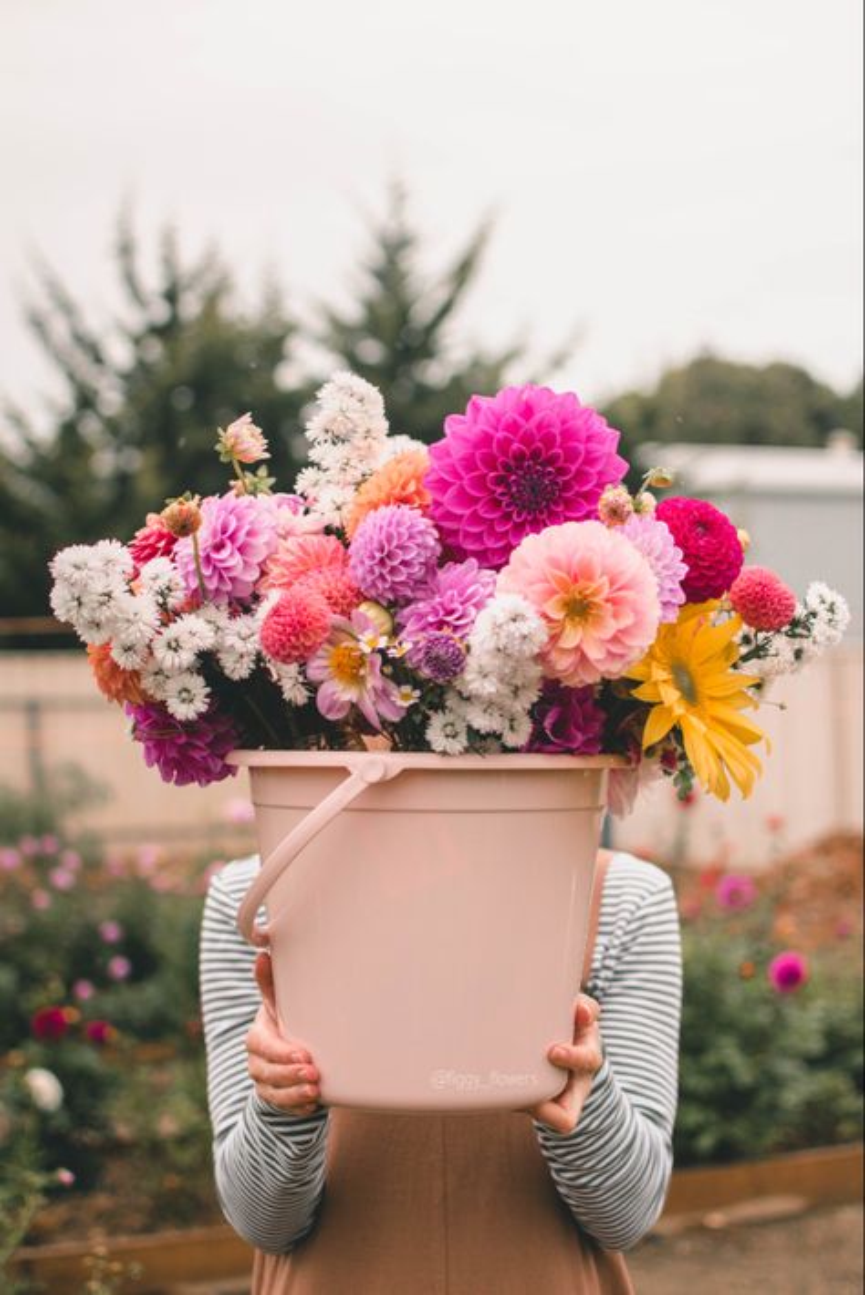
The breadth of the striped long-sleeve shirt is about 0.41m.
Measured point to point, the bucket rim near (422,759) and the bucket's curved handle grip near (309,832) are 0.10m apart.
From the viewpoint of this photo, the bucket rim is 1.62m away.
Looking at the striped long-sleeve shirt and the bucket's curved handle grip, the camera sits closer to the bucket's curved handle grip.
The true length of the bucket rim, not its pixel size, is 0.28m.
